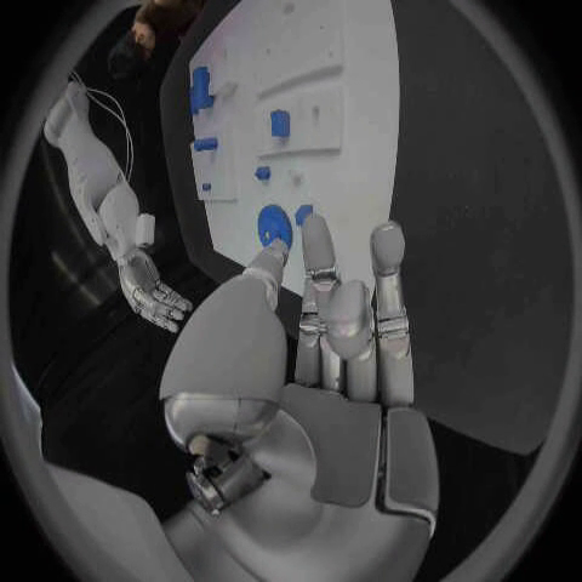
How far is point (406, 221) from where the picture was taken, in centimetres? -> about 13 centimetres
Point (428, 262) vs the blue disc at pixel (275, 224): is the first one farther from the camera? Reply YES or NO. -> NO
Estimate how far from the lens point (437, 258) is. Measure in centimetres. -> about 12 centimetres
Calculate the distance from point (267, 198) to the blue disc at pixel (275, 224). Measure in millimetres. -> about 39 millimetres
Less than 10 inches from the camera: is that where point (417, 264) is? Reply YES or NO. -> YES
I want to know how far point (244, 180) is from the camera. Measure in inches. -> about 9 inches
